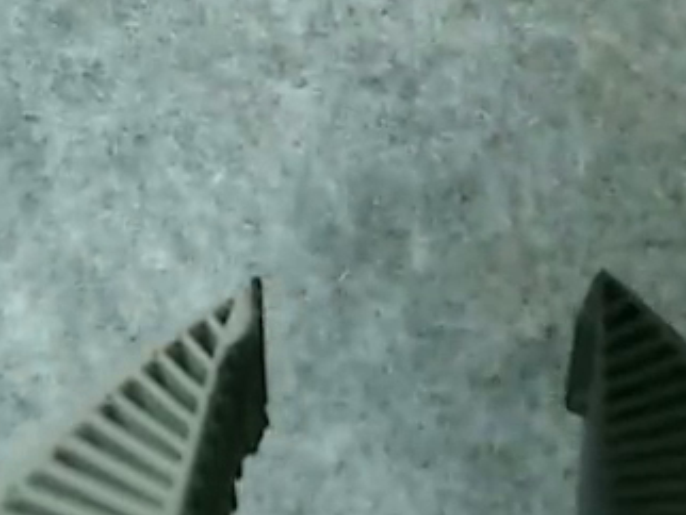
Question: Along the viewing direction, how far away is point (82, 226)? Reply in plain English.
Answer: The range from the camera to point (82, 226) is 144 millimetres.

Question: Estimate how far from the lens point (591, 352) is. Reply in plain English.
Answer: Looking through the camera, point (591, 352) is about 117 millimetres away.

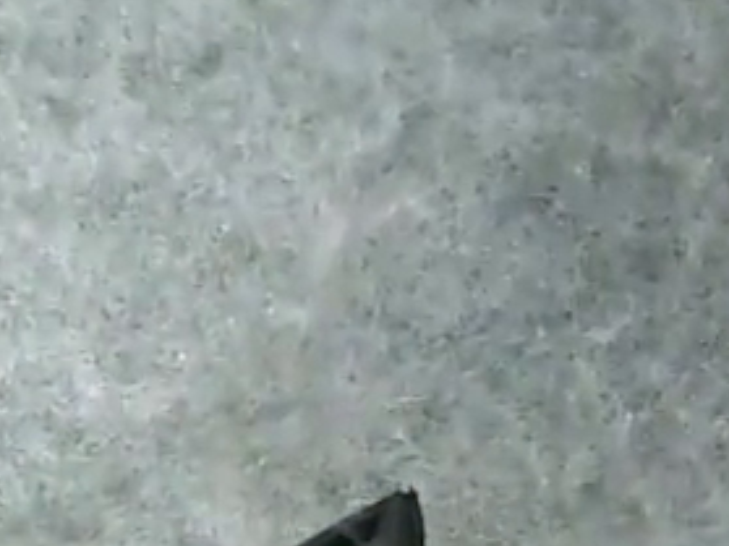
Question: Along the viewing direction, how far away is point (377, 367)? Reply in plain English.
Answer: The range from the camera to point (377, 367) is 174 millimetres.

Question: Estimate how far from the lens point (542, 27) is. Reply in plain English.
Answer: Looking through the camera, point (542, 27) is about 169 millimetres away.

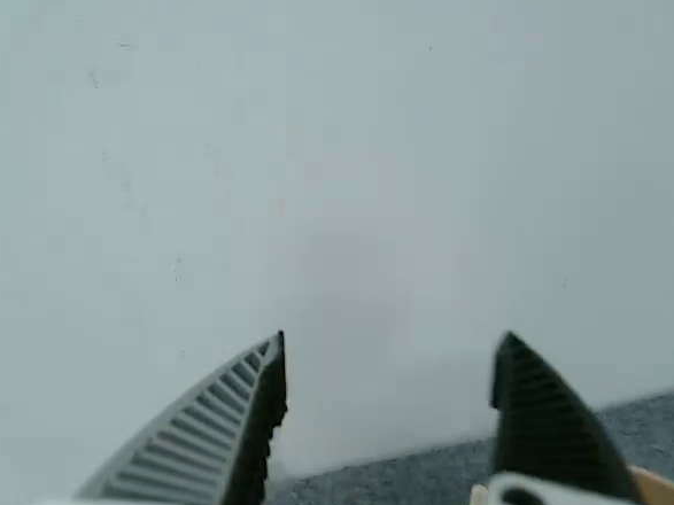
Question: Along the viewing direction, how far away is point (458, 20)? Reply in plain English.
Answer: The range from the camera to point (458, 20) is 250 millimetres.

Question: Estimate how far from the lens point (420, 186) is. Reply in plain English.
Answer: Looking through the camera, point (420, 186) is about 292 millimetres away.

